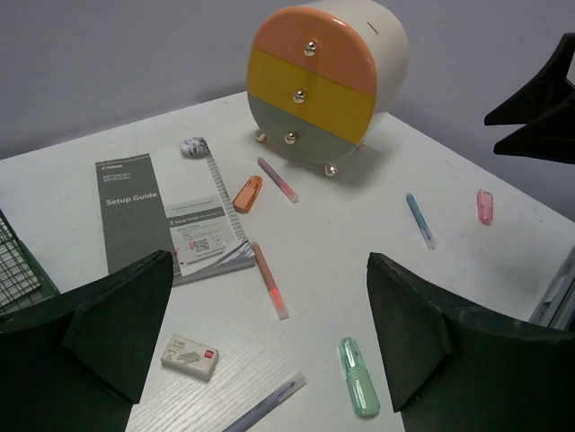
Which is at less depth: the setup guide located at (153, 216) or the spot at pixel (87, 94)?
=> The setup guide located at (153, 216).
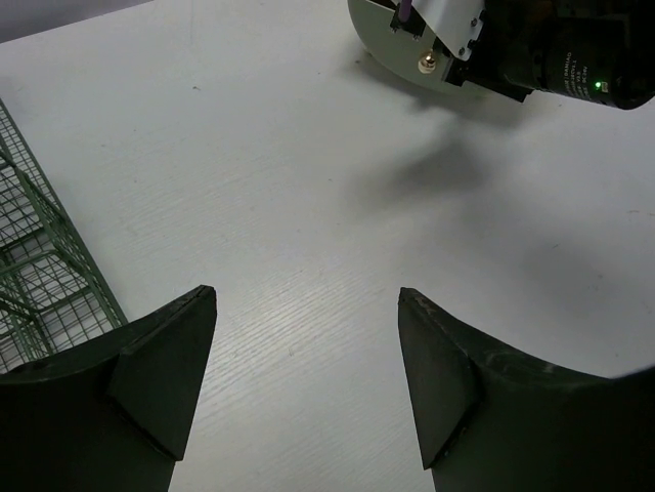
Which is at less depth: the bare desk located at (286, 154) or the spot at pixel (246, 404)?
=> The spot at pixel (246, 404).
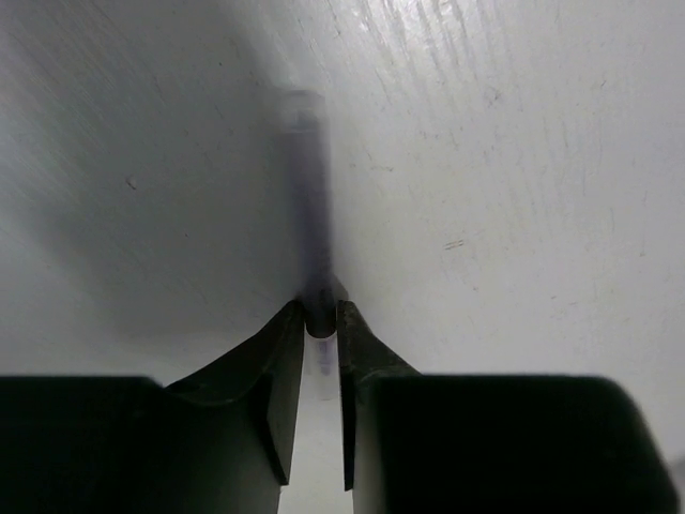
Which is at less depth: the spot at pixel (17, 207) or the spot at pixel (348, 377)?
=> The spot at pixel (348, 377).
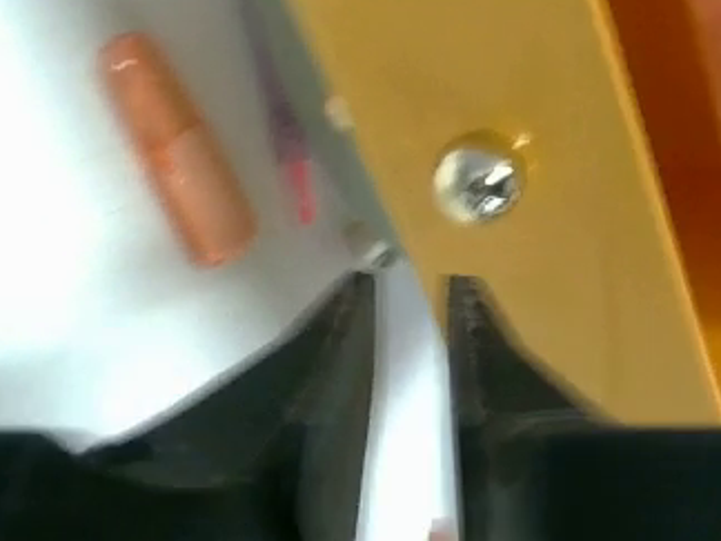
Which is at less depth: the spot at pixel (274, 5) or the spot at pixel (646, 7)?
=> The spot at pixel (646, 7).
